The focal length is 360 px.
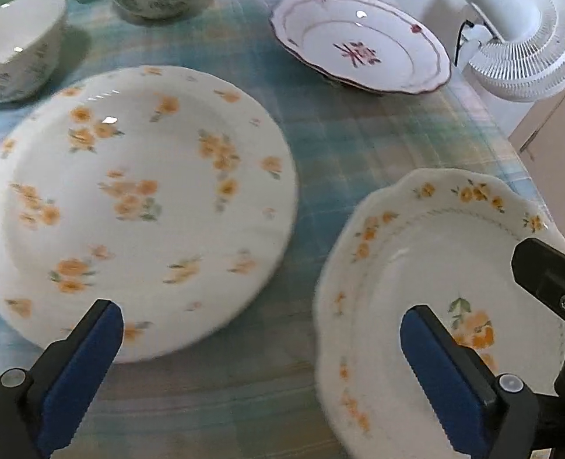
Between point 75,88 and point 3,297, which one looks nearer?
point 3,297

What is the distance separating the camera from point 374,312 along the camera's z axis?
0.653ft

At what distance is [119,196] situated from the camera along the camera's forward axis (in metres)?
0.215

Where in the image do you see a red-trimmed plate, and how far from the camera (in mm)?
(361, 45), 325 mm

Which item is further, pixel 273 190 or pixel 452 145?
pixel 452 145

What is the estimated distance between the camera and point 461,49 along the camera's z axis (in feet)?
1.802

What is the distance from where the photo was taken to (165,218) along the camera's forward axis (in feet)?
0.695

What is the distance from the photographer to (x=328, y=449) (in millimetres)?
169

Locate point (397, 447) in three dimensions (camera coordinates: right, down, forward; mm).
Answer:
(62, 115, 157)

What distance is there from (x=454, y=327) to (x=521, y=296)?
2.78 inches

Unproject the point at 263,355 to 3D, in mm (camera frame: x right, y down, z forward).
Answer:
(-10, 70, 190)

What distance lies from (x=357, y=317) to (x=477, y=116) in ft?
0.824

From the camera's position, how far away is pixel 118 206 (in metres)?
0.212

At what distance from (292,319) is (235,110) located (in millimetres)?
137

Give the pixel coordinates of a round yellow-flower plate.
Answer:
(134,205)

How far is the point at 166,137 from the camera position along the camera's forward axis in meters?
0.234

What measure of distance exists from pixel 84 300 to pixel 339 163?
7.56 inches

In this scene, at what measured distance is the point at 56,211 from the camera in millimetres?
201

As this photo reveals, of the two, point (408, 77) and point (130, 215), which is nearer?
point (130, 215)

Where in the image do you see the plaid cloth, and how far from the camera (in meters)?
(350, 141), 0.267 meters
